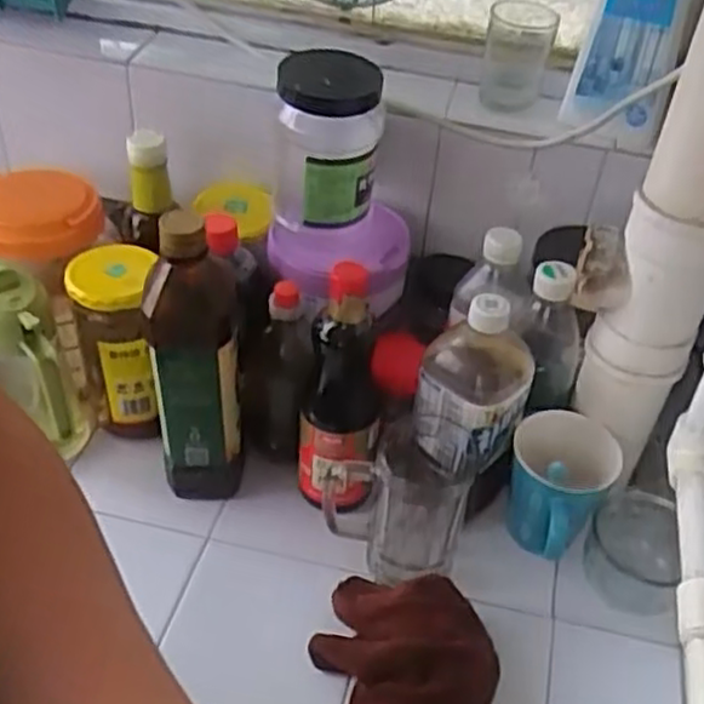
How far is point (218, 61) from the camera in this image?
2.669 ft

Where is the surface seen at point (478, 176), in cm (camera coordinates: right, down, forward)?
(11.3, -15.6, 75.6)

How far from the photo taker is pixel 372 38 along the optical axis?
803 mm

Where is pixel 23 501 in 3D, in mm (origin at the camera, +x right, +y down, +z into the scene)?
(-140, 64, 359)

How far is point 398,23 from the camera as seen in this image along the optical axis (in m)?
0.804

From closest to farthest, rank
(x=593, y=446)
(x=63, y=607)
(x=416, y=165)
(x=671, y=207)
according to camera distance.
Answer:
(x=63, y=607), (x=671, y=207), (x=593, y=446), (x=416, y=165)

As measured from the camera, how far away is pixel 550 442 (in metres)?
0.704

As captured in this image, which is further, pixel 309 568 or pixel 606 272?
pixel 309 568

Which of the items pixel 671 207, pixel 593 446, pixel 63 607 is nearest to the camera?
pixel 63 607

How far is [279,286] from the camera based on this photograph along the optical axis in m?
0.689

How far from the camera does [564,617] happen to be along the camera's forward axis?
0.689m

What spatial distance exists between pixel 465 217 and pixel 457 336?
16.3 cm

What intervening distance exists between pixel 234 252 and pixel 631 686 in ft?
1.585

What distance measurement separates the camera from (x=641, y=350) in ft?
2.141

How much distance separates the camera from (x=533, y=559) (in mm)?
718

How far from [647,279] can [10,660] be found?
487mm

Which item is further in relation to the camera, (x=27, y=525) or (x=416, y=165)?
(x=416, y=165)

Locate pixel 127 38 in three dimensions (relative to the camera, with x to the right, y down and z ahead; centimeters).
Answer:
(-22.0, -30.8, 84.5)

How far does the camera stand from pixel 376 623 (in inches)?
24.58

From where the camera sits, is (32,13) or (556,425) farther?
(32,13)

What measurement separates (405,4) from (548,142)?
0.201 m

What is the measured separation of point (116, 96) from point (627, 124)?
46.4 centimetres

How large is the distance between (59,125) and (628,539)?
0.662 metres
